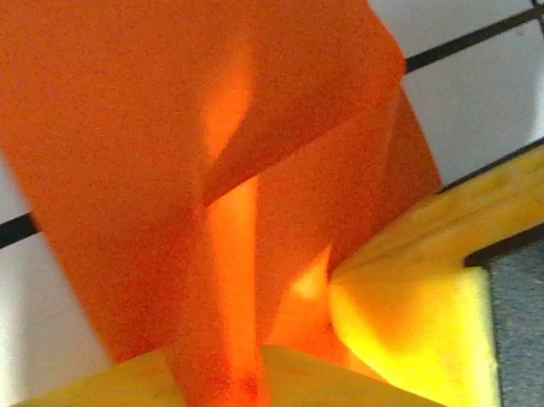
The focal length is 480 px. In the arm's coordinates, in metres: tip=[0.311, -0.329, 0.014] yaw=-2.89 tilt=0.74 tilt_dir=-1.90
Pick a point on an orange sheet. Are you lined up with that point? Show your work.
Orange sheet: pixel (182, 68)
Going straight down, the gripper lands at: (220, 365)
Offset right in the picture ≈ -0.009 m
Offset up in the picture ≈ 0.061 m
Picture right, in the arm's axes = (cos(yaw), sin(yaw)) = (cos(-2.89), sin(-2.89)) = (-0.969, -0.249)
Picture up, in the arm's axes = (-sin(yaw), cos(yaw)) = (0.249, -0.969)
Move = offset right × picture right + offset up × picture up = -0.009 × (-0.969, -0.249) + 0.061 × (0.249, -0.969) = (0.024, -0.057) m
Target = tip + move = (0.311, -0.329) + (0.024, -0.057) = (0.335, -0.386) m
Distance to move = √(0.024² + (-0.057)²) = 0.062 m
Lined up (within 0.02 m)? 0.062 ≥ 0.02, so no
